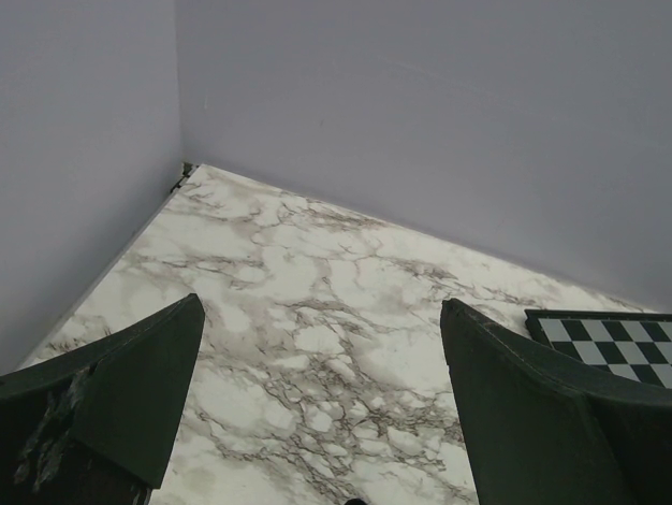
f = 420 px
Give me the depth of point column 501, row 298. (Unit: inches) 24.4 inches
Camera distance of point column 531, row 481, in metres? 0.081 metres
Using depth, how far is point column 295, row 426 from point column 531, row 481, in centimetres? 37.7 centimetres
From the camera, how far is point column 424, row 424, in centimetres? 45.5 centimetres
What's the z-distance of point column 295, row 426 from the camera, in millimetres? 426 millimetres
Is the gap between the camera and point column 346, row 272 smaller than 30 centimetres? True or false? false
